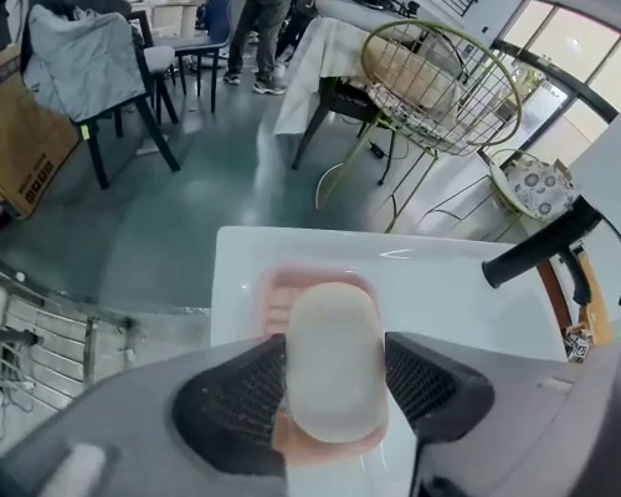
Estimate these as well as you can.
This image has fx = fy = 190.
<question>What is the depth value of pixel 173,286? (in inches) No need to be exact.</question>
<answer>21 inches</answer>
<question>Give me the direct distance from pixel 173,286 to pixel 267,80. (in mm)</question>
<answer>1849 millimeters</answer>
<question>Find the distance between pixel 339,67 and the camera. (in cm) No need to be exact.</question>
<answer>48 centimeters</answer>
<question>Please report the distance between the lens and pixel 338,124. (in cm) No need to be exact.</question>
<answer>127 centimeters</answer>
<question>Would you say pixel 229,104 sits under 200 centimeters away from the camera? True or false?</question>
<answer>true</answer>
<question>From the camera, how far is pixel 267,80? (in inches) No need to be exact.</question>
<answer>54 inches</answer>
